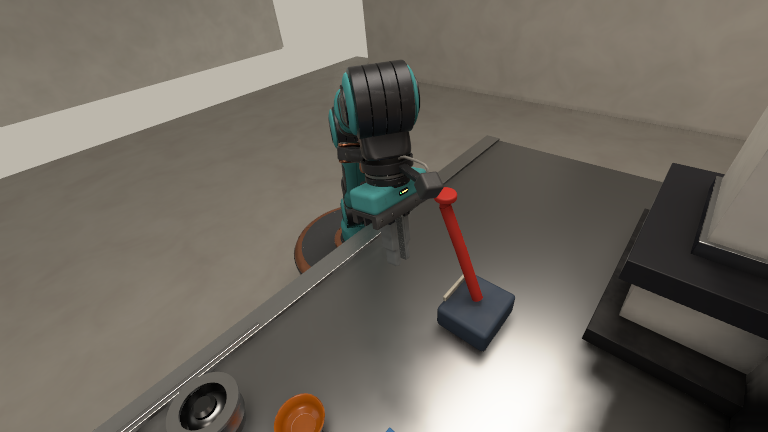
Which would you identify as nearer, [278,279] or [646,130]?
[278,279]

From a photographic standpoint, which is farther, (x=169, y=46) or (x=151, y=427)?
(x=169, y=46)

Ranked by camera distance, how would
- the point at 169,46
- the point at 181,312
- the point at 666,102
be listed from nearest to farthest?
1. the point at 181,312
2. the point at 666,102
3. the point at 169,46

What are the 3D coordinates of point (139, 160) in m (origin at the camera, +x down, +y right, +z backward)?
(-0.577, -2.543, -3.564)

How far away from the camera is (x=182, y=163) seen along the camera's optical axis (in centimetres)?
342.9

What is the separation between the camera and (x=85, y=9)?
4.96 metres

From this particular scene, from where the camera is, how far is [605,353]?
695 mm

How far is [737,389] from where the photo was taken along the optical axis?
0.59 metres

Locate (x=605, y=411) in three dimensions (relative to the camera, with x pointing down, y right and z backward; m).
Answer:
(0.349, 0.396, -0.612)

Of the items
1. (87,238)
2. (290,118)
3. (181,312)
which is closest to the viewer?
(181,312)

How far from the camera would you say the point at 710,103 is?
294.2cm

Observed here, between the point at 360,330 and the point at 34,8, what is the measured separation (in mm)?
6736

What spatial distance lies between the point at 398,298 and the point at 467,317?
0.620ft

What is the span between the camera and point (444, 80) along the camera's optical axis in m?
4.56

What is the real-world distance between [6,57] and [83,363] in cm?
534.7

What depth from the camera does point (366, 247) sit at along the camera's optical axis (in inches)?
39.34

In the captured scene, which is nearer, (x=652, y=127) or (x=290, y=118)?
(x=652, y=127)

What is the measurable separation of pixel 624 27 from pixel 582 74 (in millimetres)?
496

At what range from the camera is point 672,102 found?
3.11 m

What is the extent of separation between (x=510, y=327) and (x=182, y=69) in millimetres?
7237

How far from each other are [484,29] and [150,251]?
3934 millimetres

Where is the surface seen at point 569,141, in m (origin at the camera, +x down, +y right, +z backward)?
(-0.684, 1.704, -3.148)

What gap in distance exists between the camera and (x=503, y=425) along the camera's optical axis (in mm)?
607
